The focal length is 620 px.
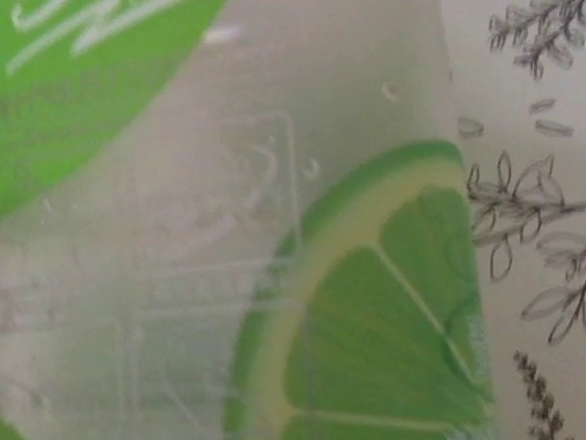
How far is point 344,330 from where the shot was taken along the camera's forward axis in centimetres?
6.0

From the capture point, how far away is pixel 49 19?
6.8 cm

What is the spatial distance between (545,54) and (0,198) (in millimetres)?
89

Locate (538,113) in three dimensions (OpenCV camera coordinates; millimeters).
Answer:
(42, -18, 105)

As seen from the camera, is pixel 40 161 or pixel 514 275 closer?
pixel 40 161

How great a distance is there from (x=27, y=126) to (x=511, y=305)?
7.6 cm

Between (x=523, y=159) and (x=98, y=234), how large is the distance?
7.3 centimetres

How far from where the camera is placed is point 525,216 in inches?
4.03

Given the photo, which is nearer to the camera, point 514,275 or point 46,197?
point 46,197

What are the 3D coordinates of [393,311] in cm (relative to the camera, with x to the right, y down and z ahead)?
(1.0, 0.9, 6.1)

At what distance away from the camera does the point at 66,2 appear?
0.07 meters

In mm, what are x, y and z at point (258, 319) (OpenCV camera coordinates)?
(-3, 10, 60)

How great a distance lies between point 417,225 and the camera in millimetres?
65

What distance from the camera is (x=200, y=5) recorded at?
6.7 centimetres

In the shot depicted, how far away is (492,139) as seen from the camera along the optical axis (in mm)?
107

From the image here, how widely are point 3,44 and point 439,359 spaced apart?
59mm

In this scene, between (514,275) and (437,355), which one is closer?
(437,355)

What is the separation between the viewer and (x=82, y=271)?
2.46 inches

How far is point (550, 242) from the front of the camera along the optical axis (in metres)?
0.10
